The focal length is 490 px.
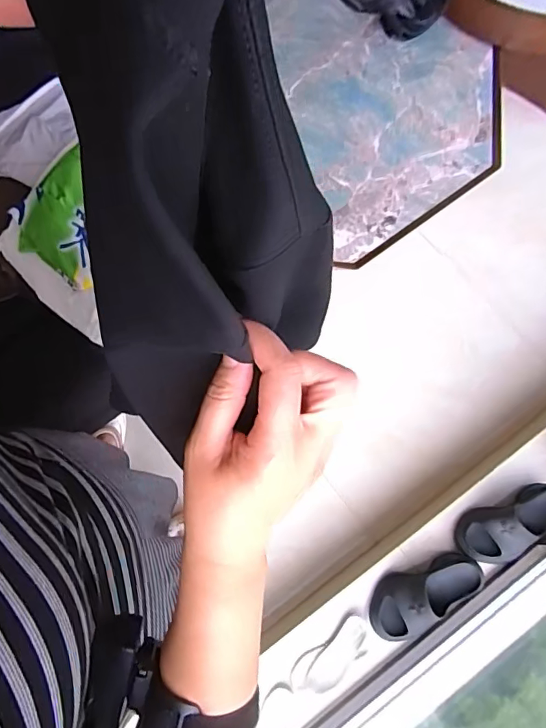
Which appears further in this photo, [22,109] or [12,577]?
[22,109]

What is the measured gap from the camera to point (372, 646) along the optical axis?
42.83 inches

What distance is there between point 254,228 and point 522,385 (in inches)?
62.59

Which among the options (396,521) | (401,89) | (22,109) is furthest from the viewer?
(401,89)

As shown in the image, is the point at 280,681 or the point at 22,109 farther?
the point at 280,681

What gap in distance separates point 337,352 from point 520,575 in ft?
2.49

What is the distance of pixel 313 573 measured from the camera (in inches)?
50.59

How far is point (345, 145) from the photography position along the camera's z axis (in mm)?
1401

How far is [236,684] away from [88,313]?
2.062ft

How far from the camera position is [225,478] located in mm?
254

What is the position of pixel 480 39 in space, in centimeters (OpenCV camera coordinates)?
(58.1, -92.8, 159.0)

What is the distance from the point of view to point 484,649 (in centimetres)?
112.9

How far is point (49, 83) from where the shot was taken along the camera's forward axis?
2.842 feet

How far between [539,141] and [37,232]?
5.787ft

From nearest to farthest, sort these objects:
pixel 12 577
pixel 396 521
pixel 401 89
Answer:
pixel 12 577 → pixel 396 521 → pixel 401 89

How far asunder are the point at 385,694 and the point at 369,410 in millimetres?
760

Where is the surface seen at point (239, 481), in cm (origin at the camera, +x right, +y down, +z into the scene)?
(-2.0, 6.4, 25.0)

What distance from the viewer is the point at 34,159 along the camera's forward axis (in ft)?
2.70

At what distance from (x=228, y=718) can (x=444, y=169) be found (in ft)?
4.74

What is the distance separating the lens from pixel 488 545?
115.3 cm

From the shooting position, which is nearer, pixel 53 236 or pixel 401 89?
pixel 53 236

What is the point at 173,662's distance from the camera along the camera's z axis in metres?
0.27

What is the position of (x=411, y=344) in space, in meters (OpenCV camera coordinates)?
(0.402, -0.042, 1.560)
